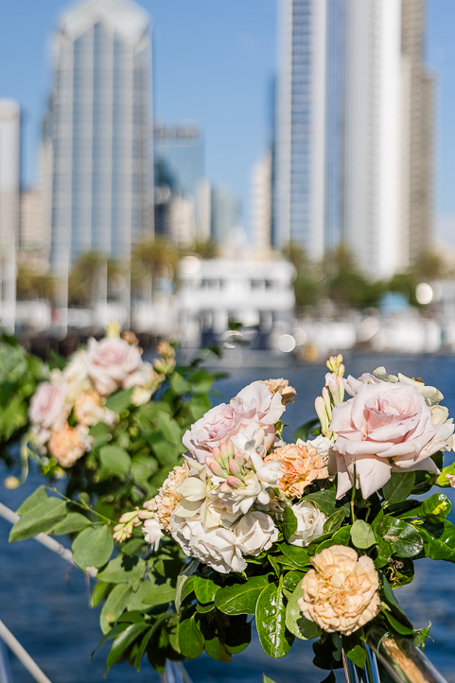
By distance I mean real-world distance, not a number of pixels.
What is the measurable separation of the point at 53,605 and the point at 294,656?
2.42 m

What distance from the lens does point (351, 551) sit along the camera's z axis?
931 mm

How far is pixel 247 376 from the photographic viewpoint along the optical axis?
1747 inches

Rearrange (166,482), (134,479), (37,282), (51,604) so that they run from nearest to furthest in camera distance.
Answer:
1. (166,482)
2. (134,479)
3. (51,604)
4. (37,282)

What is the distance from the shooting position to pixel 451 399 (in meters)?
32.3

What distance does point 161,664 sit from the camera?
1517 mm

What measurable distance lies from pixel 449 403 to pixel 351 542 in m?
29.5

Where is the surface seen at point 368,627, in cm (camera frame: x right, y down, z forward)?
(16, 32, 97)

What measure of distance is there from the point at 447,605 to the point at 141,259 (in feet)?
203

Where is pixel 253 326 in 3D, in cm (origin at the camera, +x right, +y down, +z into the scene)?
(6, -4, 216)

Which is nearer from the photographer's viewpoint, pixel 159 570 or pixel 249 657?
pixel 159 570

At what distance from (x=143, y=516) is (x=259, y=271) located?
5371 centimetres

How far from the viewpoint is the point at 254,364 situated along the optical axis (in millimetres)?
47822

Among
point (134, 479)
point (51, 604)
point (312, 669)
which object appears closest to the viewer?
point (134, 479)

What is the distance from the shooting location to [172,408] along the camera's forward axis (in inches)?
79.0

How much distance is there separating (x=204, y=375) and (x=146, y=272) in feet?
231

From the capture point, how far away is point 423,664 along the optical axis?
872 millimetres

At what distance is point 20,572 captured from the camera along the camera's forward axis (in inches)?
368

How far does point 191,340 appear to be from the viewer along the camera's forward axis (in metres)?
50.3

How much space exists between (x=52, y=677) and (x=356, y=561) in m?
6.40

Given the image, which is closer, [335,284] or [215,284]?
[215,284]

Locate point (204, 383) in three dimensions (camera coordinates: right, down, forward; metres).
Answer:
(-0.05, 0.10, 2.08)
